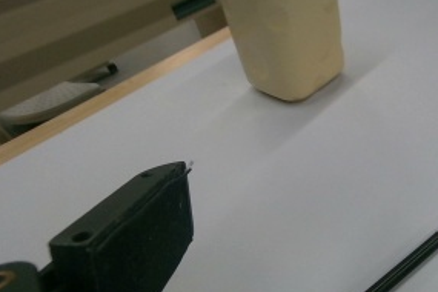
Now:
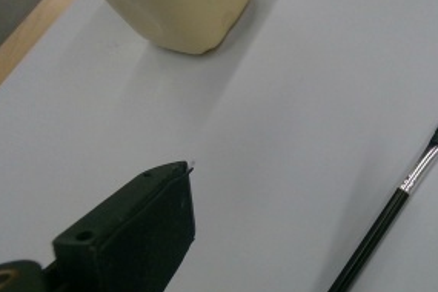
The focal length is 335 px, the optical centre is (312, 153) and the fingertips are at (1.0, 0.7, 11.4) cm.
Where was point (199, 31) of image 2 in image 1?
[294, 82]
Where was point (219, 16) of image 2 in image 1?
[314, 76]
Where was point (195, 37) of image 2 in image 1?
[290, 86]
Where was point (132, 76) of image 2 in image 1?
[229, 106]
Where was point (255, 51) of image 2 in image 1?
[334, 108]
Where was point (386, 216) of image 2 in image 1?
[420, 252]
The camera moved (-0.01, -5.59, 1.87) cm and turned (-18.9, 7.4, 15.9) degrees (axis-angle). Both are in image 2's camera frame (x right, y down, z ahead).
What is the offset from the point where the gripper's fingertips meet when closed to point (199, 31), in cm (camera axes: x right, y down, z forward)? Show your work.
Same point in image 1: (294, 82)
Lens distortion: small
Corrected for the turn = (294, 82) rotated by (18.9, -7.4, -15.9) degrees = (206, -33)
Shift in y = -33 - 31 = -64 px
Pixels from centre = -33 - 153 = -186 px
Depth = (focal length × move down - pixels from centre × move ahead) / shift = (335 × (-5.59) - (-186) × 1.87) / (-64) = (-1872.65 - (-347.82)) / (-64) = -1524.83 / (-64) = 23.8 cm
Right of the camera ≈ -8.1 cm
Down from the camera ≈ -8.8 cm
Offset = (right, down, depth) - fingertips = (-8.1, -8.8, 23.8) - (1.0, 0.7, 11.4) = (-9.1, -9.5, 12.4) cm
Between the fingers? no
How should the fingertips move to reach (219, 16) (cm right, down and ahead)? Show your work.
Same point in image 1: (314, 76)
Lens distortion: small
Corrected for the turn = (314, 76) rotated by (18.9, -7.4, -15.9) degrees = (226, -46)
Shift in y = -46 - 16 = -62 px
Pixels from centre = -46 - 153 = -199 px
Depth = (focal length × move down - pixels from centre × move ahead) / shift = (335 × (-5.59) - (-199) × 1.87) / (-62) = (-1872.65 - (-372.13)) / (-62) = -1500.52 / (-62) = 24.2 cm
Right of the camera = (x - centre x) × depth / focal length = (219 - 312) × 24.2 / 335 = -6.7 cm
Down from the camera = (y - centre y) × depth / focal length = (16 - 153) × 24.2 / 335 = -9.9 cm
Offset = (right, down, depth) - fingertips = (-6.7, -9.9, 24.2) - (1.0, 0.7, 11.4) = (-7.7, -10.6, 12.8) cm
Between the fingers? no
